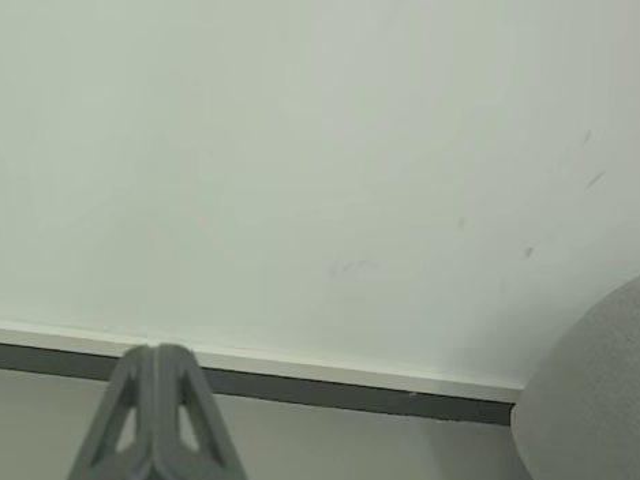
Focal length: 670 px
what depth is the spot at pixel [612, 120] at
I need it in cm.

Its depth is about 76 cm.

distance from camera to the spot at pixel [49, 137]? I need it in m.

About 0.62 m from the camera.

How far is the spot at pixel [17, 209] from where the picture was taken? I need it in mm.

That's 639 mm.

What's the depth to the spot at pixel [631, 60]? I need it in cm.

Estimated at 74 cm.

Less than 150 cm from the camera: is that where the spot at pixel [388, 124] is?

yep

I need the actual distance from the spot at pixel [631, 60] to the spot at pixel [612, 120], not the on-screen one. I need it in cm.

Best guess: 6 cm.

